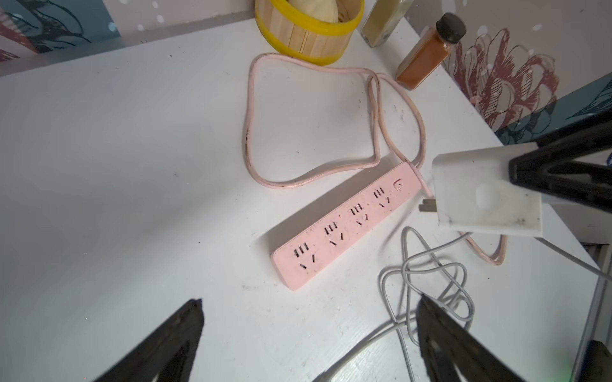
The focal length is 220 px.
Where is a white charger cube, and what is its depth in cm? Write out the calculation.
Position in the image: (481, 203)
Opposite edges: (484, 149), (490, 233)
Apparent span = sqrt((490 - 484)**2 + (233 - 149)**2) = 84 px
Real span ~ 5.3 cm
Distance from the camera = focal length * real span / apparent span = 220 * 5.3 / 84 = 13.9 cm
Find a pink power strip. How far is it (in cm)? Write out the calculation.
Position in the image: (309, 252)
Opposite edges: (335, 209), (358, 239)
Apparent span = sqrt((358 - 335)**2 + (239 - 209)**2) = 38 px
Real span ~ 4.3 cm
Distance from the camera = focal length * real span / apparent span = 220 * 4.3 / 38 = 24.9 cm
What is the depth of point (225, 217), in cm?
24.4
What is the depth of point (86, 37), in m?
0.275
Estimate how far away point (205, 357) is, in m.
0.202
